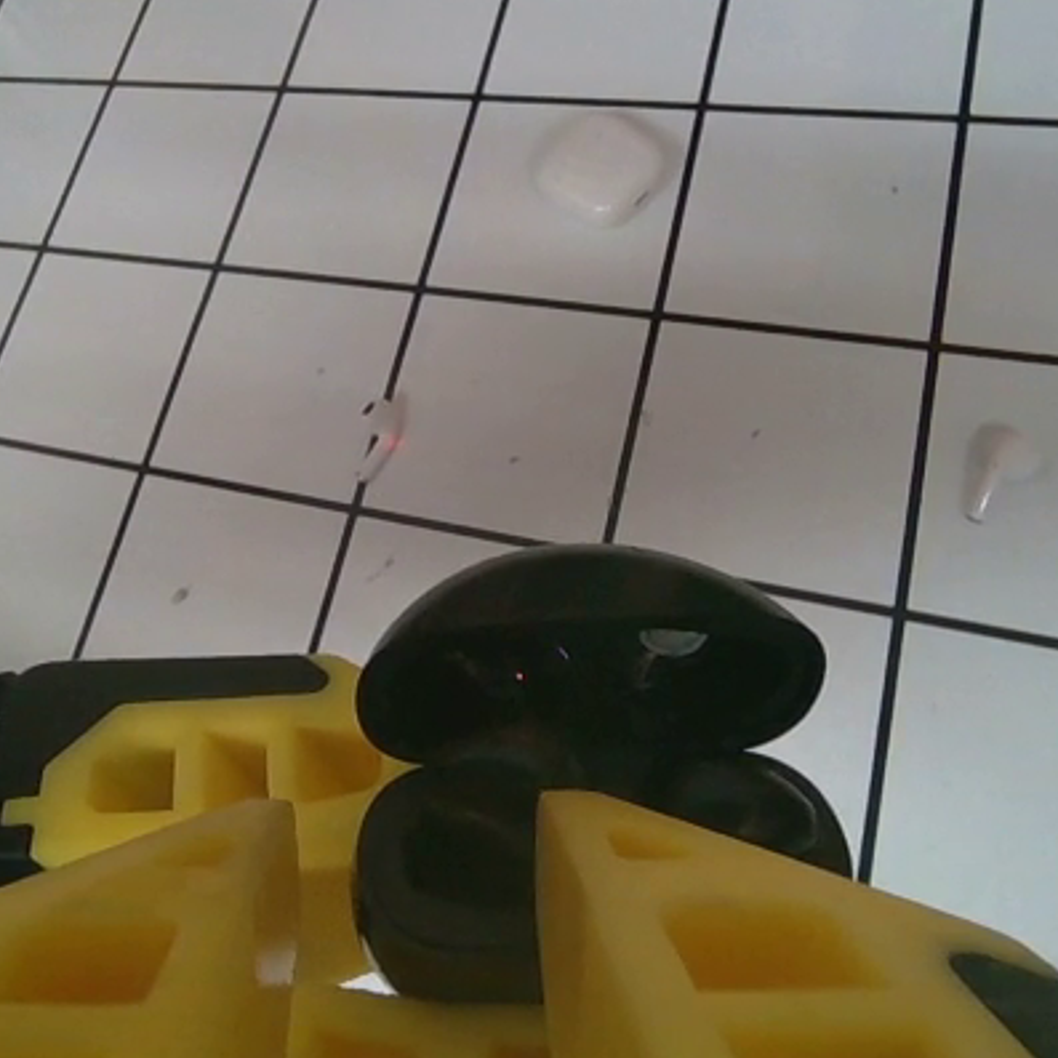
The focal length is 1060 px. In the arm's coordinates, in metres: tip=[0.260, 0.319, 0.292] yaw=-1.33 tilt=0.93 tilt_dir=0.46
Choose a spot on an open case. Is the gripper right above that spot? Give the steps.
Open case: pixel (587, 659)
Going straight down, the gripper lands at: (442, 856)
Error right in the image ~ 0.015 m
Error up in the image ~ 0.019 m
Image right, in the arm's axes = (cos(yaw), sin(yaw)) = (cos(-1.33), sin(-1.33)) = (0.238, -0.971)
Image up, in the arm's axes = (-sin(yaw), cos(yaw)) = (0.971, 0.238)
Move = error right * image right + error up * image up = 0.015 * (0.238, -0.971) + 0.019 * (0.971, 0.238) = (0.022, -0.010) m
Target = tip + move = (0.260, 0.319) + (0.022, -0.010) = (0.282, 0.309) m
Distance to move = sqrt(0.022**2 + (-0.010)**2) = 0.024 m
Lined up (within 0.02 m)? 0.024 >= 0.02, so no
